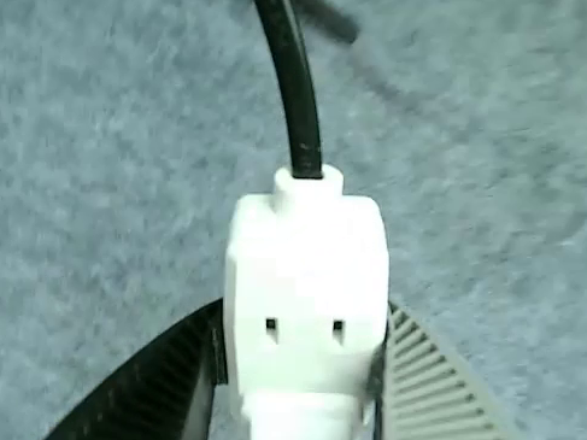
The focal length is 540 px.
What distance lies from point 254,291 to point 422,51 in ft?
0.306

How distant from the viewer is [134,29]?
0.154m

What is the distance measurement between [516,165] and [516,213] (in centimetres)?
1.7

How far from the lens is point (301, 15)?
0.155m

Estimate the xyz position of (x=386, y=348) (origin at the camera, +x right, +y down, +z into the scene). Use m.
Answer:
(0.019, 0.026, 0.110)

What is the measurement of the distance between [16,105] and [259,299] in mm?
104

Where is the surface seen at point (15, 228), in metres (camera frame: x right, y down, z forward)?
(-0.090, 0.003, 0.175)

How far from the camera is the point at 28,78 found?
158mm

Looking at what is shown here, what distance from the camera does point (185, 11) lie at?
0.153 meters

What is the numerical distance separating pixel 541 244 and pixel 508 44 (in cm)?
6.8

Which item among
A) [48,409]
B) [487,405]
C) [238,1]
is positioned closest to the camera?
[487,405]

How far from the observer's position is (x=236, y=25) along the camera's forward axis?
15.5cm

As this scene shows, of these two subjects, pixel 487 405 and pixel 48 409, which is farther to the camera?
pixel 48 409

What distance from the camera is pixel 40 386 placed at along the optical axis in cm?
19.6

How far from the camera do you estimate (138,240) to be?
0.178 metres

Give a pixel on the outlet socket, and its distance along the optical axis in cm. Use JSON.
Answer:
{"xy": [306, 252], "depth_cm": 10.7}

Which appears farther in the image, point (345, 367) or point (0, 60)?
point (0, 60)

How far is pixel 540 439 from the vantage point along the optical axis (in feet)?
0.714
